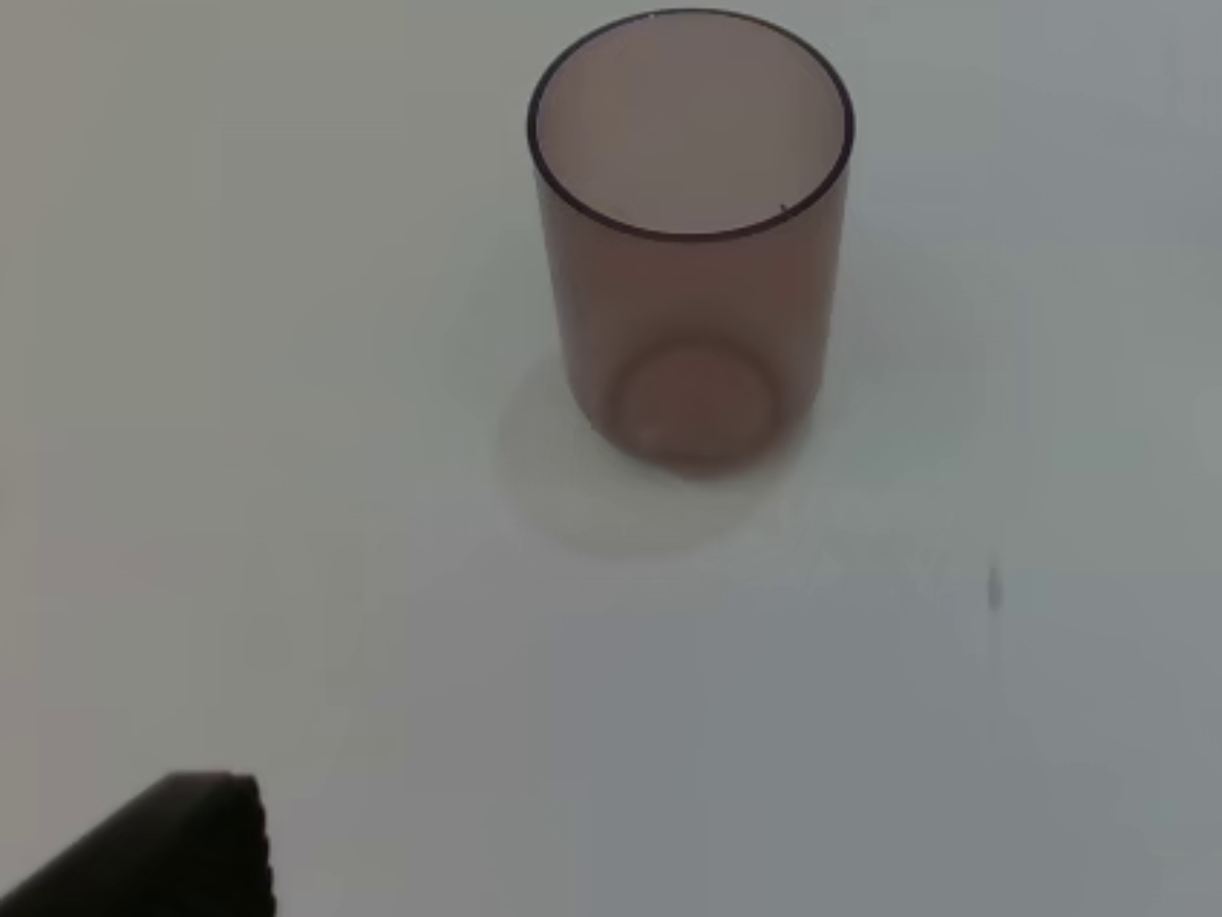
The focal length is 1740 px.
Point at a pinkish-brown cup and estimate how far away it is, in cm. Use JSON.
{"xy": [693, 243], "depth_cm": 33.3}
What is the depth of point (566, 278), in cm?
36.3
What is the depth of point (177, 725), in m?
0.365
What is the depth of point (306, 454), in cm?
40.8
